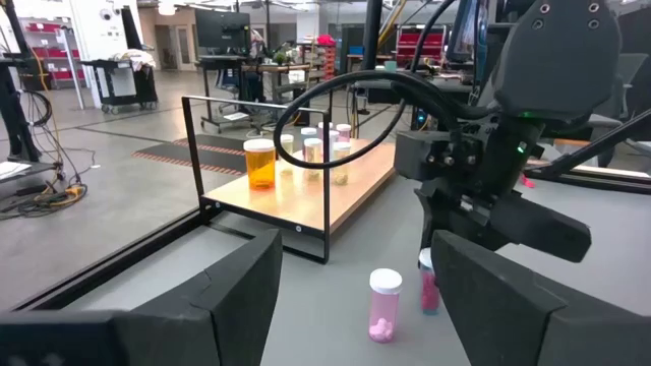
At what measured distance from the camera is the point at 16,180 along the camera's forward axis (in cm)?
213.6

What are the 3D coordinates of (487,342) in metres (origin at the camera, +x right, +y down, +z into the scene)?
(0.037, 0.036, 0.075)

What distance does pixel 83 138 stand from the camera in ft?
10.749

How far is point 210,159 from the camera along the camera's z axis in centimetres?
259.2

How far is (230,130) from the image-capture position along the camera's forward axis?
335.8cm

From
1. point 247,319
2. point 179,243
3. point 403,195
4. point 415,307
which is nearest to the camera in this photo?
point 247,319

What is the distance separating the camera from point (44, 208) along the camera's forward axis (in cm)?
200.6

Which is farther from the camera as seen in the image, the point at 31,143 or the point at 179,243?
the point at 31,143

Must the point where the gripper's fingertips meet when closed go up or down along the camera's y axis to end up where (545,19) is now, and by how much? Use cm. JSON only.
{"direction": "up", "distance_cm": 11.3}

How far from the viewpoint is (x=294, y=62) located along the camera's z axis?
354.2 centimetres

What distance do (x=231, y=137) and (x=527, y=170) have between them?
2.843 metres

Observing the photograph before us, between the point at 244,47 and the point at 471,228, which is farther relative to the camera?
the point at 244,47

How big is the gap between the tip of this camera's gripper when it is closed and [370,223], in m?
0.389

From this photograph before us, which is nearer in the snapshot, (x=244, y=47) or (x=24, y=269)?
(x=24, y=269)

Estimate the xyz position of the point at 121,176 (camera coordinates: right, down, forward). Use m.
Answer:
(-1.560, -0.073, 2.465)

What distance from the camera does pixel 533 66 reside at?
0.623ft

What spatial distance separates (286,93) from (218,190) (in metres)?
3.188

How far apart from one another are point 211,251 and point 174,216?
170.7 centimetres

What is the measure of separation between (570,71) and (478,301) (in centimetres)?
17.3

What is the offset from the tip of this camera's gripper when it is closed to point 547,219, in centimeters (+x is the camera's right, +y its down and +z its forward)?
(13.8, 0.3, 11.1)

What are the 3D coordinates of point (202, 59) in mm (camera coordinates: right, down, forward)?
(-1243, -1254, 3244)

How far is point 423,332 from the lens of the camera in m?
0.308

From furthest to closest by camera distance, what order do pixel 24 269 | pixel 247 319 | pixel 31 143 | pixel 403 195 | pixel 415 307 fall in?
pixel 31 143 → pixel 24 269 → pixel 403 195 → pixel 415 307 → pixel 247 319

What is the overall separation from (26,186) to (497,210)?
2893 mm

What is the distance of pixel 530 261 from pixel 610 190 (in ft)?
1.185

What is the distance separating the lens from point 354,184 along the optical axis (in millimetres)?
500

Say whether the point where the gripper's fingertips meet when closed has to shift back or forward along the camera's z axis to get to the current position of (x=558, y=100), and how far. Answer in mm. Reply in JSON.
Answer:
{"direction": "forward", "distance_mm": 78}
